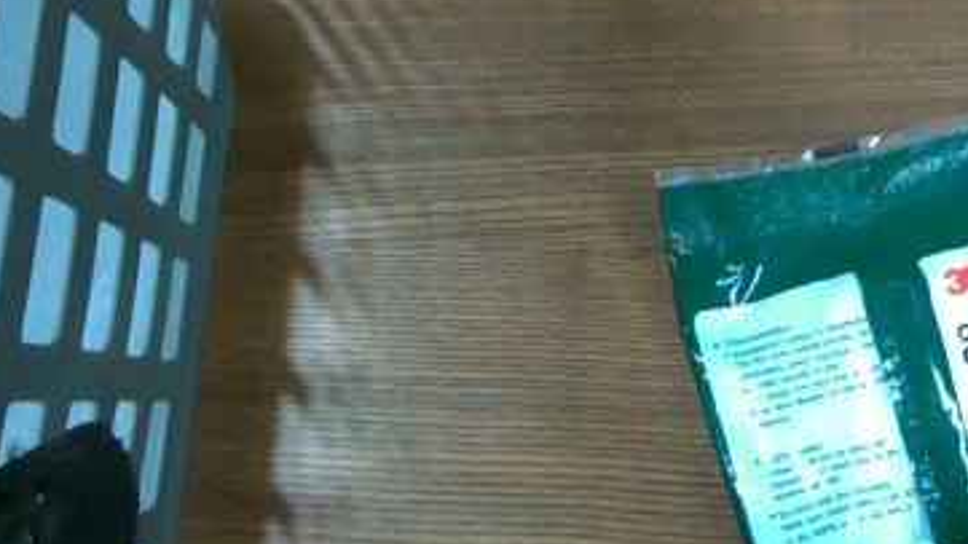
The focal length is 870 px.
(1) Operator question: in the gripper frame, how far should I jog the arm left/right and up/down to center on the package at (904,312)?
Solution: It's 9.4 centimeters right and 8.2 centimeters down in the gripper's frame.
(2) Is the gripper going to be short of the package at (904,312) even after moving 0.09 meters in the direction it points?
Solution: Yes.
